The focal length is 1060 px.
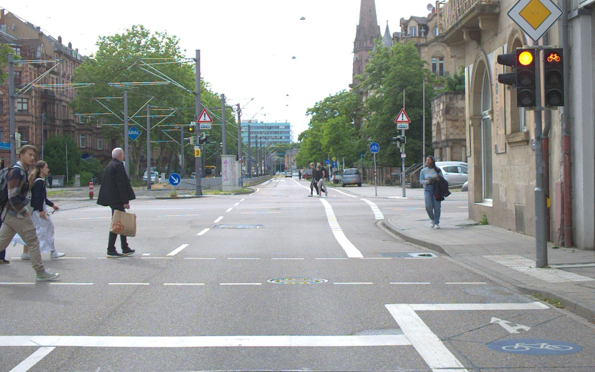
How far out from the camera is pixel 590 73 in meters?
17.1

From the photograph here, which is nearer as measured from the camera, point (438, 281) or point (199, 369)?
point (199, 369)

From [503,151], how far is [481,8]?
3151 millimetres

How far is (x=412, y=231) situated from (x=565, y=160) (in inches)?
292

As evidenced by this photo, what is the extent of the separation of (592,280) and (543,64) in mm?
6949

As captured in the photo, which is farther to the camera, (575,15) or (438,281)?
(575,15)

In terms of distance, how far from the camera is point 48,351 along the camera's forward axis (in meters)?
8.48

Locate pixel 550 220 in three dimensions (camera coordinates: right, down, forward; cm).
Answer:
(459, 68, 1909)

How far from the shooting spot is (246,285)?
1310 centimetres

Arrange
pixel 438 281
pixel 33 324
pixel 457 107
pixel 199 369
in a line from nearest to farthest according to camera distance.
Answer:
pixel 199 369
pixel 33 324
pixel 438 281
pixel 457 107

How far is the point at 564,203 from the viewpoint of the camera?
18.0 meters

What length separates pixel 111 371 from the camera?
7727 mm

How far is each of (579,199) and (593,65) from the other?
2.20 metres

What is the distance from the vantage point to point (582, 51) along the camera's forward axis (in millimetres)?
17511

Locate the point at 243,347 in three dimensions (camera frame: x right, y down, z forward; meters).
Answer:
(-0.42, 1.33, 8.63)

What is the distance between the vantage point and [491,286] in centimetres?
1304

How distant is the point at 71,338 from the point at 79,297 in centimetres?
279

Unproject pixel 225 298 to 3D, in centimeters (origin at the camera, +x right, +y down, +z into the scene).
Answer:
(-77, 128, 1179)

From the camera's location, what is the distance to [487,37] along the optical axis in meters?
24.6

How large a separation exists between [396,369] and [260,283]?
5.53 metres

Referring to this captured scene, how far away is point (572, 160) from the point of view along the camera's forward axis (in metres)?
17.6

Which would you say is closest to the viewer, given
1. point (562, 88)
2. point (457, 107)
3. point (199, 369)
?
point (199, 369)

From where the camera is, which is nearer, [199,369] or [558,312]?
[199,369]
